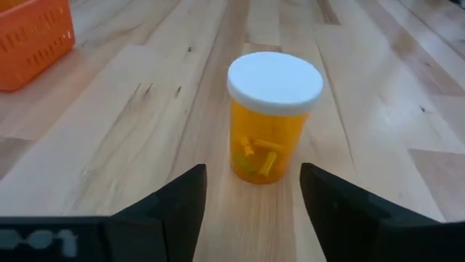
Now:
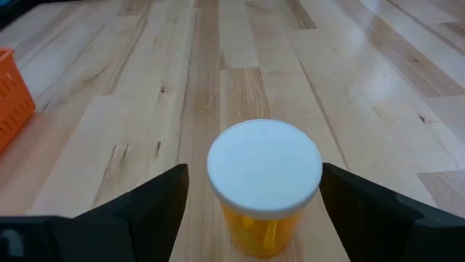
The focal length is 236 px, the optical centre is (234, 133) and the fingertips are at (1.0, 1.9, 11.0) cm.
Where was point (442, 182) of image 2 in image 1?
[429, 158]
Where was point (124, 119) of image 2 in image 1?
[152, 65]
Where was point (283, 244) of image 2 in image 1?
[277, 175]
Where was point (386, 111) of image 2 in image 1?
[391, 99]
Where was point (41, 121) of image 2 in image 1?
[77, 55]
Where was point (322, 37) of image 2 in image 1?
[345, 33]
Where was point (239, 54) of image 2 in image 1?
[264, 33]
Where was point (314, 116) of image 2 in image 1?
[324, 93]
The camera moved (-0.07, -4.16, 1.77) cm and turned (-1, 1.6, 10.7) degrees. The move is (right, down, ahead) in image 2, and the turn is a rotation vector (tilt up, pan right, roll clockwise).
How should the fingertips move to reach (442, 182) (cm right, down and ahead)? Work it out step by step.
In image 1: (429, 158)
Lens distortion: small
Corrected for the turn = (429, 158) rotated by (1, -1.6, -10.7) degrees = (419, 118)
Disparity in y = 118 − 182 = -64 px
Pixels from centre = 118 − 133 = -15 px
Depth = (focal length × move down − pixels from centre × move ahead) ÷ disparity = (236 × (-4.16) − (-15) × 1.77) ÷ (-64) = (-981.76 − (-26.55)) ÷ (-64) = -955.21 ÷ (-64) = 14.9 cm
Right of the camera ≈ 13.4 cm
Down from the camera ≈ 3.1 cm
Offset = (right, down, depth) − fingertips = (13.4, 3.1, 14.9) − (1.0, 1.9, 11.0) = (12.4, 1.2, 3.9) cm
Would closing now pinch that exact spot? no
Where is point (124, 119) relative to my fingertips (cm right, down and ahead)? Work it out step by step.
In image 1: (152, 65)
Lens distortion: small
Corrected for the turn = (152, 65) rotated by (1, -1.6, -10.7) degrees = (132, 77)
Disparity in y = 77 − 119 = -42 px
Pixels from centre = 77 − 133 = -56 px
Depth = (focal length × move down − pixels from centre × move ahead) ÷ disparity = (236 × (-4.16) − (-56) × 1.77) ÷ (-42) = (-981.76 − (-99.12)) ÷ (-42) = -882.64 ÷ (-42) = 21.0 cm
Right of the camera = (x − centre x) × depth ÷ focal length = (124 − 234) × 21.0 ÷ 236 = -9.8 cm
Down from the camera = (y − centre y) × depth ÷ focal length = (119 − 133) × 21.0 ÷ 236 = -1.2 cm
Offset = (right, down, depth) − fingertips = (-9.8, -1.2, 21.0) − (1.0, 1.9, 11.0) = (-10.8, -3.1, 10.0) cm
Would closing now pinch that exact spot? no
